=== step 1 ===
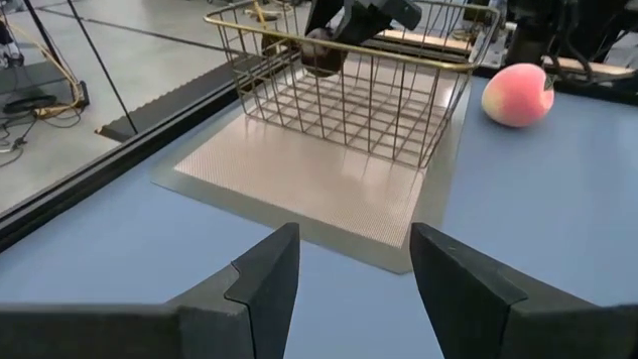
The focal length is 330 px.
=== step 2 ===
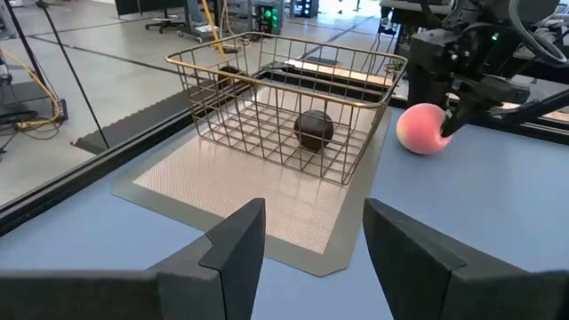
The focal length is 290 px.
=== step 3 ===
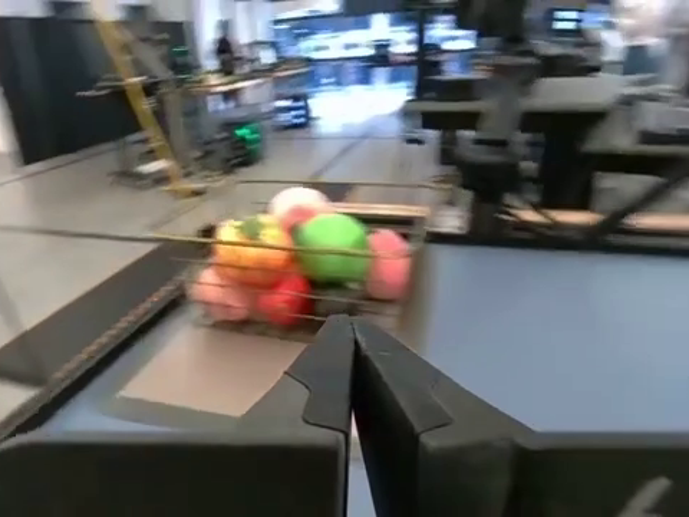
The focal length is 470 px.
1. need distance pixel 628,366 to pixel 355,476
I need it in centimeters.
28.2
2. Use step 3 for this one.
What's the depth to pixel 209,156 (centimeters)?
502.9
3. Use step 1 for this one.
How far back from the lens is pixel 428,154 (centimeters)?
37.4
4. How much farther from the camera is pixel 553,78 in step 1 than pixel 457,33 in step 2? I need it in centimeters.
14.1
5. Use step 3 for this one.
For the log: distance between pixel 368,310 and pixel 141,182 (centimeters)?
478.1
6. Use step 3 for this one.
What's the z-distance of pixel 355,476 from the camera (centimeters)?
34.1
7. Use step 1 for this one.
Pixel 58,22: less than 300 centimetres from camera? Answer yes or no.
No.
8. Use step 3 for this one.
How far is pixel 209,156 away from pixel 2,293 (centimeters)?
284.8
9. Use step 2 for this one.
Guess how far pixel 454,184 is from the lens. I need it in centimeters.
38.7
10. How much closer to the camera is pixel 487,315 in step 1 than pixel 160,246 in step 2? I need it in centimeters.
22.0
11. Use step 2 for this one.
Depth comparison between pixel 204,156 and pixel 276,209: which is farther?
pixel 204,156
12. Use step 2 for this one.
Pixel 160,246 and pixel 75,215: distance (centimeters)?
11.1
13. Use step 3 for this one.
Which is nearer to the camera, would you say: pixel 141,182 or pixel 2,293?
pixel 2,293
